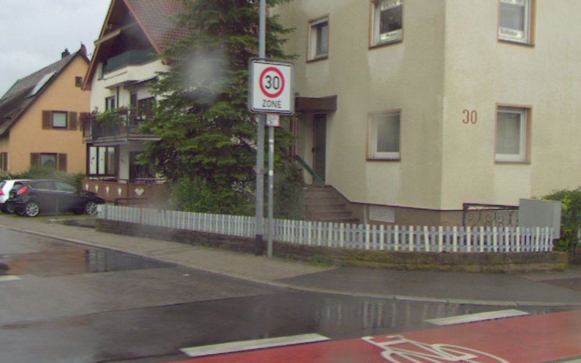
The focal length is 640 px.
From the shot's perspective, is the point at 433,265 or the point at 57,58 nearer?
the point at 433,265

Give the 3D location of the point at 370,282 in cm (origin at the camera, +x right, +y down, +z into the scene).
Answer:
(103, 128, 859)

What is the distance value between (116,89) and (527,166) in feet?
69.0

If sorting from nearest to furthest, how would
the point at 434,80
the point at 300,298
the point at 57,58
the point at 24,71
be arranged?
the point at 300,298 → the point at 434,80 → the point at 57,58 → the point at 24,71

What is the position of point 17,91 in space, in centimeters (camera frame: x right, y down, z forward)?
(-1851, -587, 4174)

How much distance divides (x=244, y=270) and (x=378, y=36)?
8944 mm

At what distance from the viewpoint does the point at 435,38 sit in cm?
1503

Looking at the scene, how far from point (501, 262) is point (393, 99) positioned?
6.65 m

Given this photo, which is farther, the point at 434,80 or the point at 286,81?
the point at 434,80

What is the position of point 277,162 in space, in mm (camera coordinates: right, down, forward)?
(-374, -472, 17223)

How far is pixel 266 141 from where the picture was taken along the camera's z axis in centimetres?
1697

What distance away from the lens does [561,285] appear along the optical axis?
9068 millimetres

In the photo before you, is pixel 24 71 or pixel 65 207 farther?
pixel 24 71

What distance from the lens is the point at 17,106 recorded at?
38234 mm

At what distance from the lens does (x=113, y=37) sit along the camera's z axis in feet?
110

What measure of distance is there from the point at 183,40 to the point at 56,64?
26.1 meters

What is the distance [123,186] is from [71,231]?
10065 mm

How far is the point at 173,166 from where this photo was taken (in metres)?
18.5

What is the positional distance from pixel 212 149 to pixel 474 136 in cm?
634

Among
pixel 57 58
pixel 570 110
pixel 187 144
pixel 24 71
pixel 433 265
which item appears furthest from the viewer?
pixel 24 71

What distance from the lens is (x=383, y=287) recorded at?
8.44 meters

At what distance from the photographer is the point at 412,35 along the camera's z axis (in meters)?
15.6

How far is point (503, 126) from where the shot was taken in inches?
665
